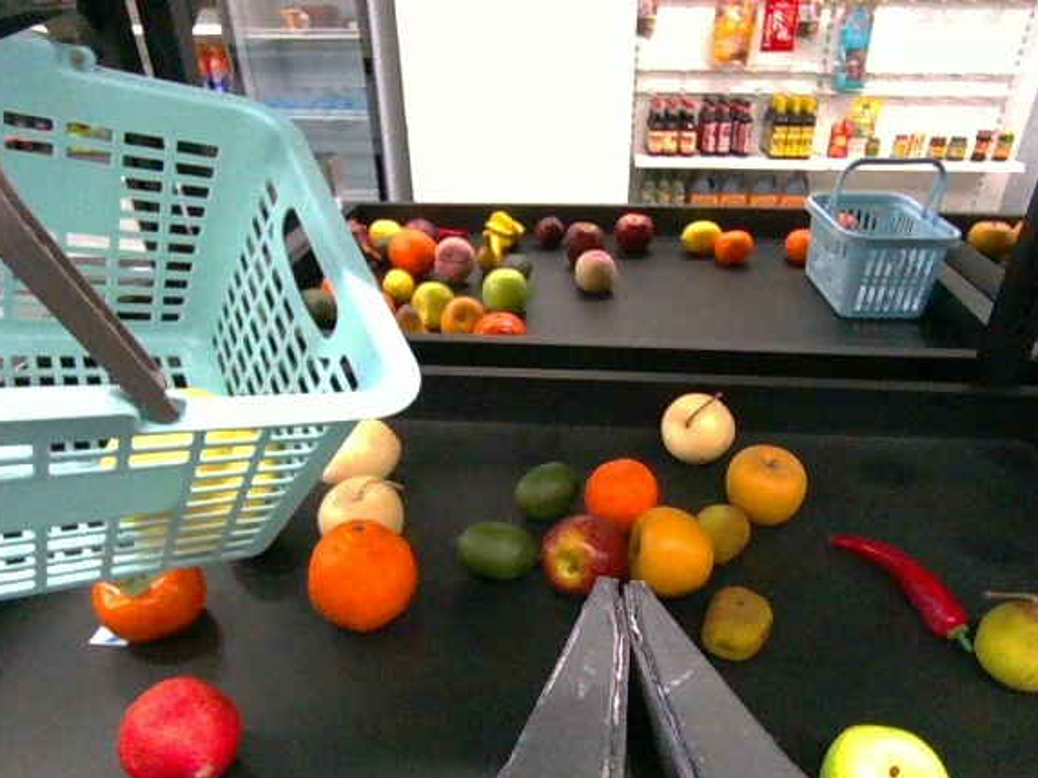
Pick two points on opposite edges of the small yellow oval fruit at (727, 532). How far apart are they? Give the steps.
Actual span ≈ 5.6 cm
Opposite edges: (716, 504), (737, 555)
Apparent span = √((737 − 716)² + (555 − 504)²) = 55 px
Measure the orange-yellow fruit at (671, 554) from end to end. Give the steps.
Actual span ≈ 8.8 cm
Opposite edges: (671, 506), (671, 597)
Apparent span = 597 − 506 = 91 px
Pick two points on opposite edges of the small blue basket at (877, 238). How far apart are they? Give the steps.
Actual span ≈ 28.8 cm
Opposite edges: (810, 239), (959, 239)
Apparent span = 959 − 810 = 149 px
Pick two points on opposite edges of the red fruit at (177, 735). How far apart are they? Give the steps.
Actual span ≈ 8.1 cm
Opposite edges: (128, 711), (232, 763)
Apparent span = √((232 − 128)² + (763 − 711)²) = 116 px
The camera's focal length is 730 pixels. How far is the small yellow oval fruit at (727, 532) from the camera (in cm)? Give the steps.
Depth = focal length × actual span ÷ apparent span = 730 × 5.6 ÷ 55 = 74.3 cm
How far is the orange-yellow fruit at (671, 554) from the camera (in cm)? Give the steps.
Depth = focal length × actual span ÷ apparent span = 730 × 8.8 ÷ 91 = 70.6 cm
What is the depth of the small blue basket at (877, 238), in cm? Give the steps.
Depth = focal length × actual span ÷ apparent span = 730 × 28.8 ÷ 149 = 141.1 cm
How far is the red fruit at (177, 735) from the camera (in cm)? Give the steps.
Depth = focal length × actual span ÷ apparent span = 730 × 8.1 ÷ 116 = 51.0 cm
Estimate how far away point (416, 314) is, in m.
1.219
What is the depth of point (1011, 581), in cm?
73.1
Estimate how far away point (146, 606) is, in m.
0.622
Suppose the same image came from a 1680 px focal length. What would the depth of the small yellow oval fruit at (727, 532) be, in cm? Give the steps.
Depth = focal length × actual span ÷ apparent span = 1680 × 5.6 ÷ 55 = 171.1 cm
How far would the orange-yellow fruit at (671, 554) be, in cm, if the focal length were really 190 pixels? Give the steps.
Depth = focal length × actual span ÷ apparent span = 190 × 8.8 ÷ 91 = 18.4 cm
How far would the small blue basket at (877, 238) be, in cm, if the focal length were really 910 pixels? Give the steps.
Depth = focal length × actual span ÷ apparent span = 910 × 28.8 ÷ 149 = 175.9 cm
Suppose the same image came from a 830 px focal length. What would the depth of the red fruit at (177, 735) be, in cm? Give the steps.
Depth = focal length × actual span ÷ apparent span = 830 × 8.1 ÷ 116 = 58.0 cm
